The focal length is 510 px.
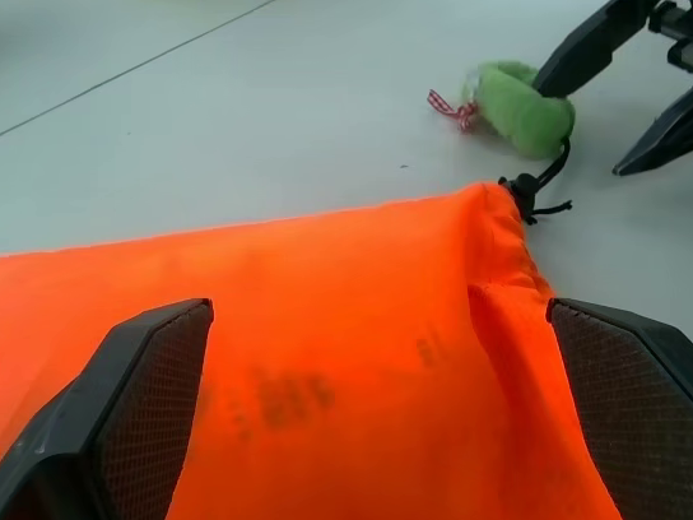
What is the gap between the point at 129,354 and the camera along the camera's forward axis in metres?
0.071

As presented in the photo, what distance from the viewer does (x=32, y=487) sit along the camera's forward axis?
5.2 cm

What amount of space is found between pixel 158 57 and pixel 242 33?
63mm

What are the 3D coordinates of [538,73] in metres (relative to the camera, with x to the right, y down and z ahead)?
(0.094, -0.092, 0.251)

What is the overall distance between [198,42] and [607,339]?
345 millimetres

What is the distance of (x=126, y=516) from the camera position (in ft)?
0.205

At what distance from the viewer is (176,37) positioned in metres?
0.356

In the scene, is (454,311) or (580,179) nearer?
(454,311)

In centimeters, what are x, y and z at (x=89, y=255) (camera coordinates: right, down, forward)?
(-8.5, -0.1, 16.3)

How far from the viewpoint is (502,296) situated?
147 millimetres

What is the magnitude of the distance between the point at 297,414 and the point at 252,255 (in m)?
0.055

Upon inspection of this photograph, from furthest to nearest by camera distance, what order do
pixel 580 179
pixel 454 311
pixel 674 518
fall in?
pixel 580 179 > pixel 454 311 > pixel 674 518

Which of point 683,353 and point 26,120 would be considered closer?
point 683,353

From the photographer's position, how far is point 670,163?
9.19 inches

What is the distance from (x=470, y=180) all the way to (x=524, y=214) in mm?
34

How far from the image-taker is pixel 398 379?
0.415 ft

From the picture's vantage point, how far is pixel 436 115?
26.9 cm

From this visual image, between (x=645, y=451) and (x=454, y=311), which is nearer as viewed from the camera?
(x=645, y=451)

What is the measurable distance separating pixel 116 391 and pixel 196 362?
30 millimetres

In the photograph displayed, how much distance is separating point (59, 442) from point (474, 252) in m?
0.128

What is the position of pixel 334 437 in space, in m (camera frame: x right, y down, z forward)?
(-0.003, 0.042, 0.117)

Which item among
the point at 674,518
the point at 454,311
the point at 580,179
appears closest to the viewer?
the point at 674,518

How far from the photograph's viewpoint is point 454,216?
163 millimetres
